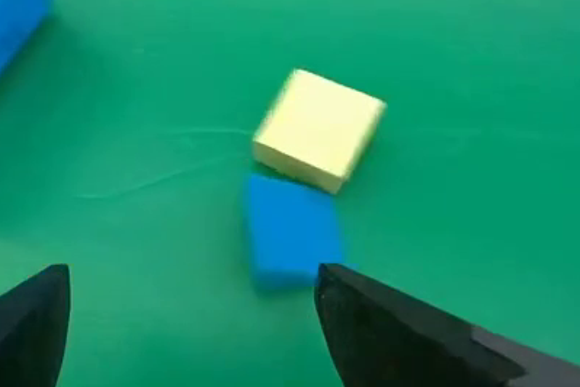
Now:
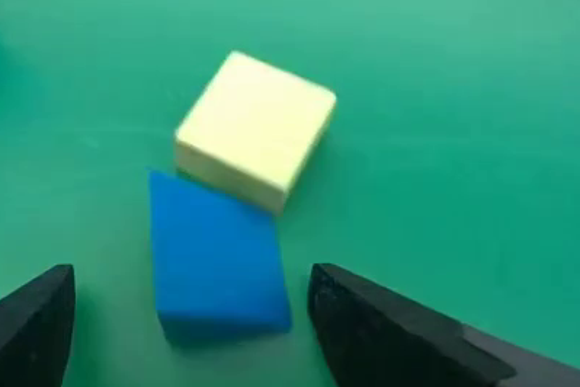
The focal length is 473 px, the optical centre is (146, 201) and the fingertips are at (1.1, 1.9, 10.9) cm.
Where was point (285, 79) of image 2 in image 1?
[340, 91]
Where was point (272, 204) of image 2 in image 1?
[332, 187]
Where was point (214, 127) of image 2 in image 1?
[285, 132]
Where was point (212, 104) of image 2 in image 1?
[283, 113]
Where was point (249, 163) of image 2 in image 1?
[312, 160]
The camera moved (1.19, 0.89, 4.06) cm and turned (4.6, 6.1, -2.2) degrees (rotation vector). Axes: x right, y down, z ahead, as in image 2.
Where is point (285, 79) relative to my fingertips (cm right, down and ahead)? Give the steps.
Same point in image 1: (340, 91)
Lens distortion: small
Without the rotation = (340, 91) rotated by (-4.6, -6.1, 2.2) degrees = (284, 140)
Parallax in y = 140 - 79 = 61 px
Pixels from centre = 140 - 201 = -61 px
Depth = (focal length · move down - pixels from centre · move ahead) / parallax = (473 · 0.89 - (-61) · 4.06) / 61 = (420.97 - (-247.66)) / 61 = 668.63 / 61 = 11.0 cm
Right of the camera = (x - centre x) · depth / focal length = (285 - 146) · 11.0 / 473 = 3.2 cm
Down from the camera = (y - centre y) · depth / focal length = (79 - 201) · 11.0 / 473 = -2.8 cm
From the fingertips = (right, down, depth) - fingertips = (3.2, -2.8, 11.0) - (1.1, 1.9, 10.9) = (2.1, -4.7, 0.1) cm
If I closed now, would that point be between the fingertips? no
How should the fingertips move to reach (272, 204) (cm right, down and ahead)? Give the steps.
Same point in image 1: (332, 187)
Lens distortion: small
Without the rotation = (332, 187) rotated by (-4.6, -6.1, 2.2) degrees = (276, 231)
Parallax in y = 231 - 204 = 27 px
Pixels from centre = 231 - 201 = 30 px
Depth = (focal length · move down - pixels from centre · move ahead) / parallax = (473 · 0.89 - 30 · 4.06) / 27 = (420.97 - 121.8) / 27 = 299.17 / 27 = 11.1 cm
Right of the camera = (x - centre x) · depth / focal length = (272 - 146) · 11.1 / 473 = 3.0 cm
Down from the camera = (y - centre y) · depth / focal length = (204 - 201) · 11.1 / 473 = 0.1 cm
From the fingertips = (right, down, depth) - fingertips = (3.0, 0.1, 11.1) - (1.1, 1.9, 10.9) = (1.9, -1.8, 0.2) cm
If I closed now, would that point be between the fingertips? maybe
